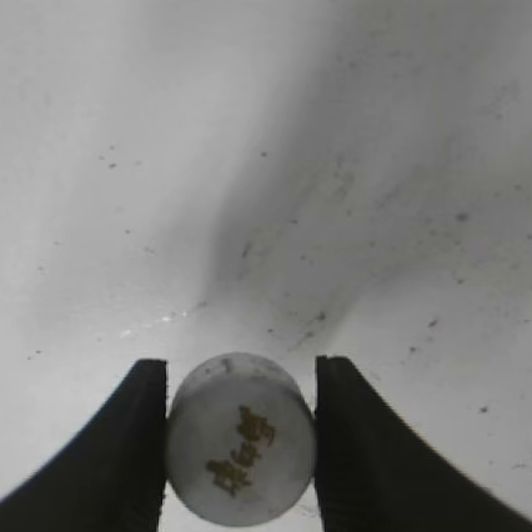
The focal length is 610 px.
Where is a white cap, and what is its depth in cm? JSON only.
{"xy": [240, 430], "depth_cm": 10.9}
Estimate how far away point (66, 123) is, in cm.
14.5
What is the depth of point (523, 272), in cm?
14.6
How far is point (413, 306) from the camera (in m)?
0.15
